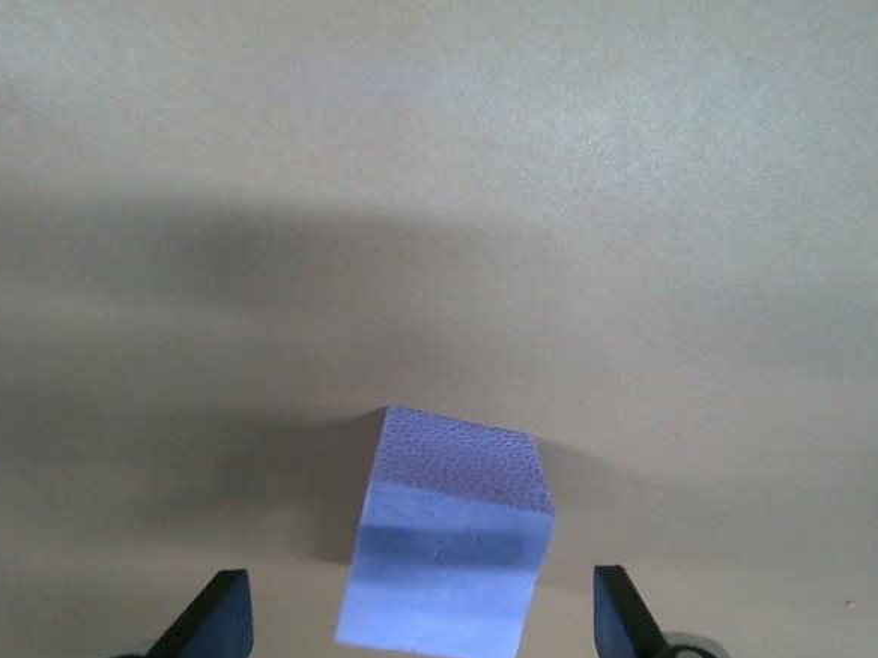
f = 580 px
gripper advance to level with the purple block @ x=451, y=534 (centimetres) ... 1.3
